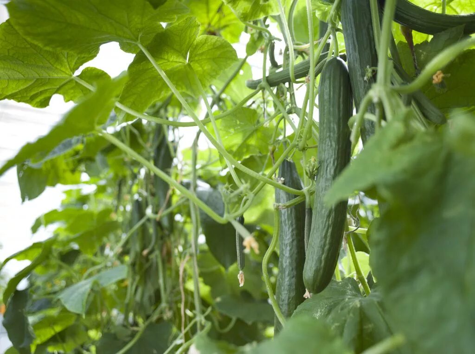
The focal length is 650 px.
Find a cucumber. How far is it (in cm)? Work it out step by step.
Pixel: (326, 175)
Opposite edges: (318, 291), (337, 58)
Size in pixels = sqrt((337 - 318)**2 + (291 - 58)**2) = 234 px
True size ~ 28.3 cm
Depth = focal length * true size / size in pixels = 650 * 28.3 / 234 = 78.6 cm
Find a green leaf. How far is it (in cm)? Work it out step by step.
Pixel: (176, 64)
Opposite edges: (120, 96), (222, 39)
Size in pixels = sqrt((222 - 120)**2 + (96 - 39)**2) = 117 px
True size ~ 18.0 cm
Depth = focal length * true size / size in pixels = 650 * 18.0 / 117 = 100.0 cm
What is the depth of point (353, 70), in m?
0.80
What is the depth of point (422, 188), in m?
0.59
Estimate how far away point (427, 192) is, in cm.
59.1
